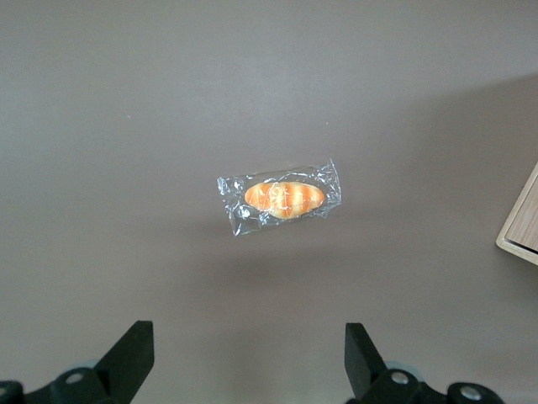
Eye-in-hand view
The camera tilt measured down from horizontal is 80°.
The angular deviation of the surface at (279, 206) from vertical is 74°.
